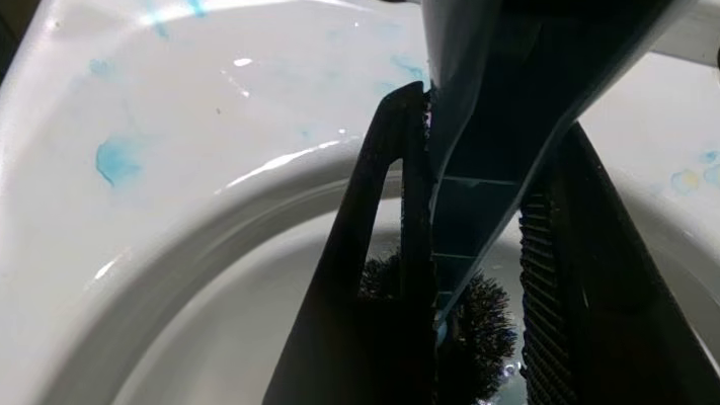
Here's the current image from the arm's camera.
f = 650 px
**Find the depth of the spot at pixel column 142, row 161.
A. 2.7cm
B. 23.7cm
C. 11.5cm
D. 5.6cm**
B

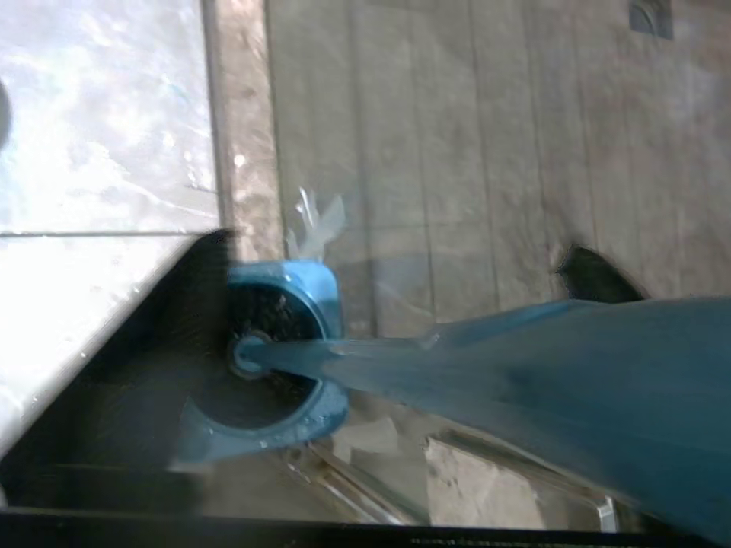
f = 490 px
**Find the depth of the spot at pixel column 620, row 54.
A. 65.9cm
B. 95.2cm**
A

